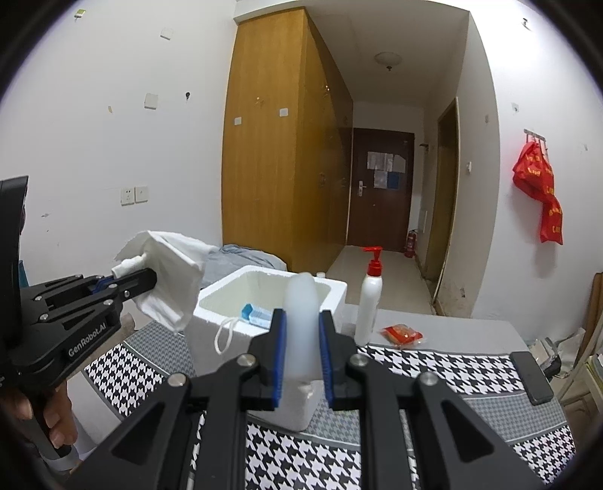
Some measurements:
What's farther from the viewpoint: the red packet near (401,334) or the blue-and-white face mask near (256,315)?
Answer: The red packet.
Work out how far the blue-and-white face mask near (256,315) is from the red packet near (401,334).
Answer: 0.33 m.
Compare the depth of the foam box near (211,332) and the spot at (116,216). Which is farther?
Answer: The spot at (116,216).
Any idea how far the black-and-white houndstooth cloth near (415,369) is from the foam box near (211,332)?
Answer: 0.36 m.
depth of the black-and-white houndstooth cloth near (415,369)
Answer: 0.35 m.
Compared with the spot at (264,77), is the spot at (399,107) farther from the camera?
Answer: Yes.
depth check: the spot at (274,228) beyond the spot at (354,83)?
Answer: No.
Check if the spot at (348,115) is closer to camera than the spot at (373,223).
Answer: Yes.
